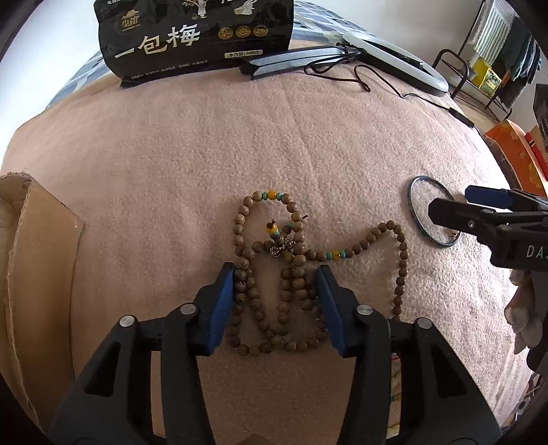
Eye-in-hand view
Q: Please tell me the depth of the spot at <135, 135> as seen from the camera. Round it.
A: The camera is 15 cm from the spot at <135, 135>.
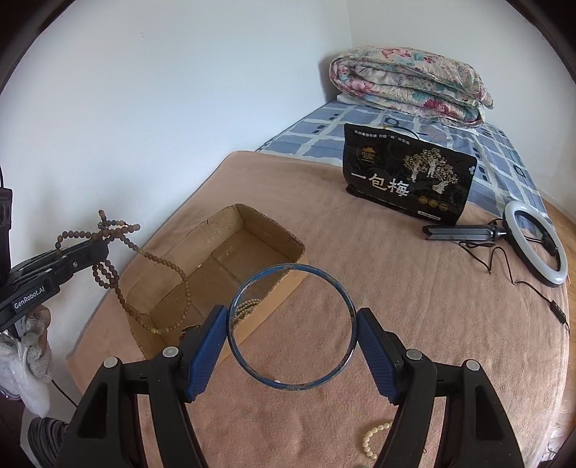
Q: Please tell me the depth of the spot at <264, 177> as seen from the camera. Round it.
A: The camera is 50 cm from the spot at <264, 177>.
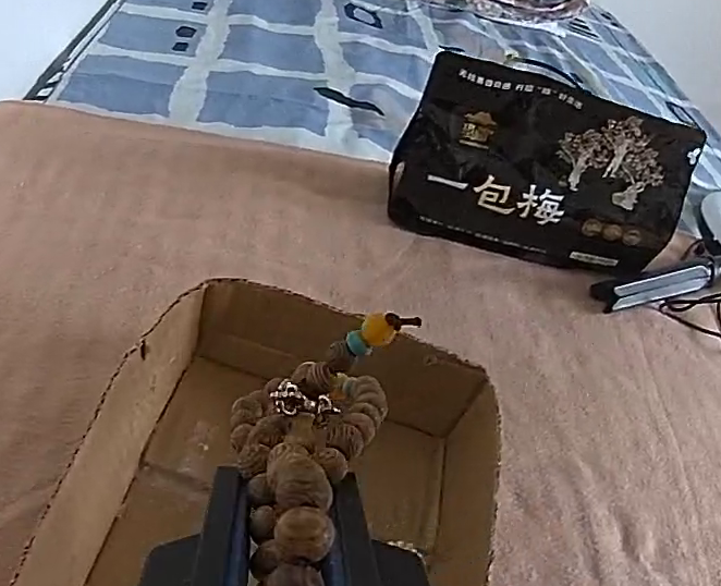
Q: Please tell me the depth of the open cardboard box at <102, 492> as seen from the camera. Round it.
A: The camera is 27 cm from the open cardboard box at <102, 492>.
